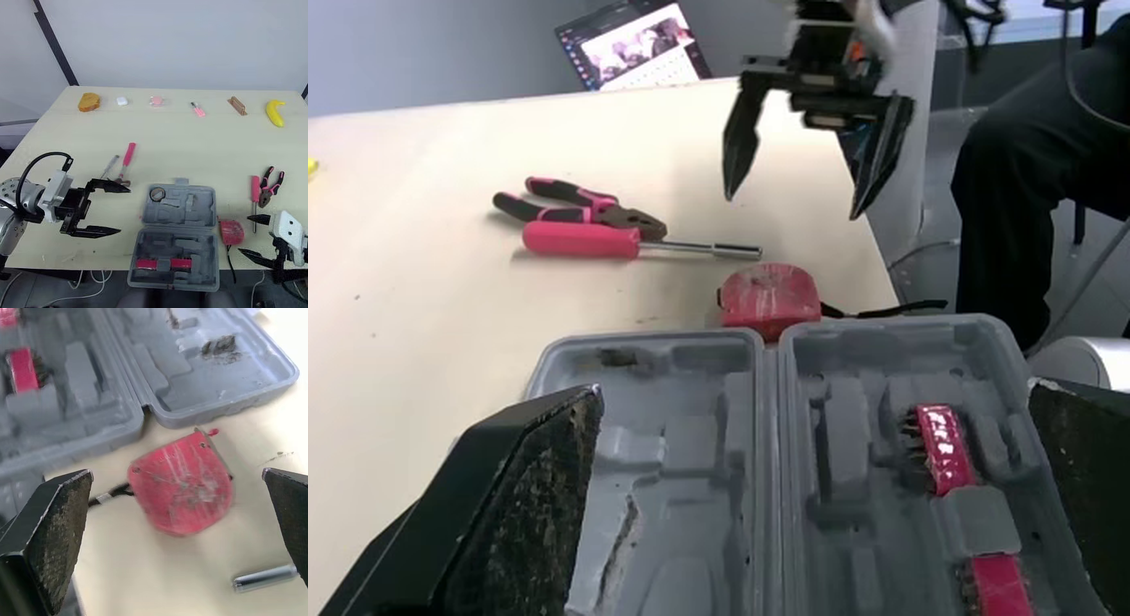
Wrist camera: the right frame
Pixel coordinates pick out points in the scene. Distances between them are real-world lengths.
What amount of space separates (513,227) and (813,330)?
28.7 centimetres

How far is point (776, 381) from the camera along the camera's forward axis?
0.992ft

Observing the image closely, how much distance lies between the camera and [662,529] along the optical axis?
0.859 feet

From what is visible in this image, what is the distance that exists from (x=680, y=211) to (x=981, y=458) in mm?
308

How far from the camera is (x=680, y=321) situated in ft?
1.260

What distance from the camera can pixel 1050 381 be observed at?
0.097m

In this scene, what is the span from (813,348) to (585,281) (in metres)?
0.181

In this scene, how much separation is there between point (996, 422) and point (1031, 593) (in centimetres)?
7.7

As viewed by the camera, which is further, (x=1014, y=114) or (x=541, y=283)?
(x=1014, y=114)

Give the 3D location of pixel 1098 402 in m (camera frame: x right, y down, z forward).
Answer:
(0.050, 0.012, 0.080)

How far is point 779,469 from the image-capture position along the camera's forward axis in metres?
0.260

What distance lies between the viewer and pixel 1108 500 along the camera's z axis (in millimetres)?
76

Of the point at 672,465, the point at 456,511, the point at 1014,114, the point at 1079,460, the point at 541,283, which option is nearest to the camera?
the point at 456,511

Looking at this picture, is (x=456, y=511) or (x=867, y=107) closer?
(x=456, y=511)

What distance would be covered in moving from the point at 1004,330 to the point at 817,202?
0.682 ft

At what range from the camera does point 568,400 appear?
0.090 meters

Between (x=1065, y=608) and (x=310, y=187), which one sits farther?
(x=310, y=187)

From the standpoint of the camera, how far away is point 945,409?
10.79 inches

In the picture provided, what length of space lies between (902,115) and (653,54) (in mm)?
754

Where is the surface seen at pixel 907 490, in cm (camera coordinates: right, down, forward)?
(7.8, 7.5, 25.4)

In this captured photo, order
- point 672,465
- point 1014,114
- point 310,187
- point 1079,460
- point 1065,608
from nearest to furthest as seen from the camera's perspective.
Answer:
point 1079,460
point 1065,608
point 672,465
point 310,187
point 1014,114

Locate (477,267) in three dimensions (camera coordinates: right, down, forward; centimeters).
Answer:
(-17.1, -2.8, 46.5)

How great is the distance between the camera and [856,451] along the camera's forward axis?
26.6 cm
